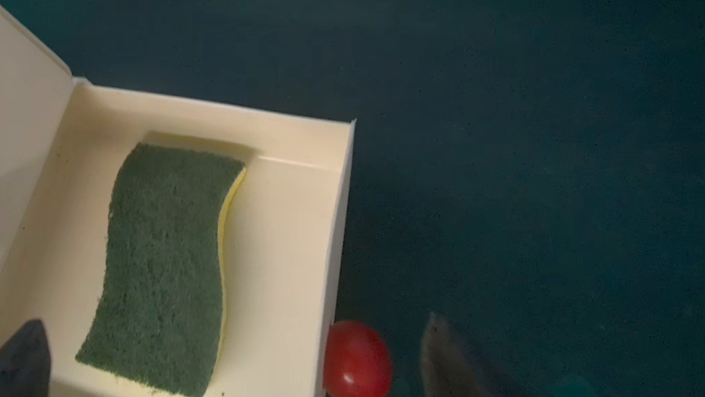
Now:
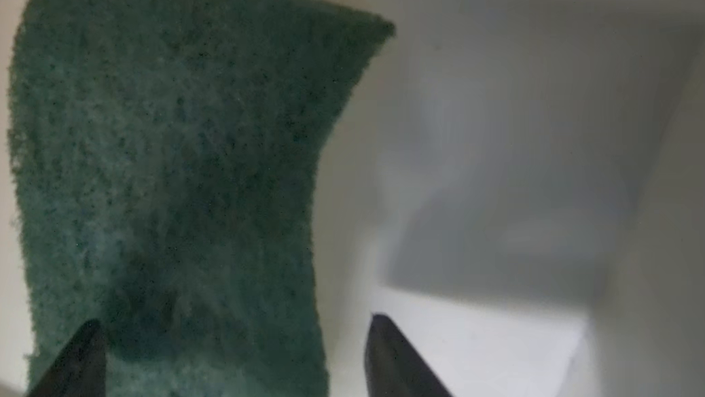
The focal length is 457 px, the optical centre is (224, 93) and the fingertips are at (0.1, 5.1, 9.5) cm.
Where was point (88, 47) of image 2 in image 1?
[146, 172]
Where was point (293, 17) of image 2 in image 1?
[213, 160]
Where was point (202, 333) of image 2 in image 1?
[176, 288]
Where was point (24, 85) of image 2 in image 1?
[119, 186]
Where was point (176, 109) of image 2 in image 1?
[173, 191]
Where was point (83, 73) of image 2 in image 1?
[142, 181]
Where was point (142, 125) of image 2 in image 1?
[161, 197]
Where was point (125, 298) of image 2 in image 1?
[145, 268]
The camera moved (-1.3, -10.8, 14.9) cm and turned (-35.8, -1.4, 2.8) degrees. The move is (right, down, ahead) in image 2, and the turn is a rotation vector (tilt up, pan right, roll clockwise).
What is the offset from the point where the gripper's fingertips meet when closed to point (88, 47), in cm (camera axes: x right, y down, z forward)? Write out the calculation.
In image 1: (146, 172)
Lens distortion: small, but non-square pixels can throw off triangulation
Estimated depth: about 9.8 cm
Right of the camera = (x - centre x) * depth / focal length = (88 - 224) * 9.8 / 457 = -2.9 cm
Down from the camera = (y - centre y) * depth / focal length = (47 - 93) * 9.8 / 457 = -1.0 cm
From the fingertips = (right, down, depth) - fingertips = (-2.9, -1.0, 9.8) - (0.1, 5.1, 9.5) = (-3.0, -6.1, 0.3) cm
Would the fingertips close on that exact spot? no
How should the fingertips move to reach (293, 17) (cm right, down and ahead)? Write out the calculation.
In image 1: (213, 160)
Lens distortion: small, but non-square pixels can throw off triangulation
Estimated depth: about 9.6 cm
Right of the camera = (x - centre x) * depth / focal length = (293 - 224) * 9.6 / 457 = 1.4 cm
Down from the camera = (y - centre y) * depth / focal length = (17 - 93) * 9.6 / 457 = -1.6 cm
From the fingertips = (right, down, depth) - fingertips = (1.4, -1.6, 9.6) - (0.1, 5.1, 9.5) = (1.3, -6.7, 0.1) cm
Would the fingertips close on that exact spot? no
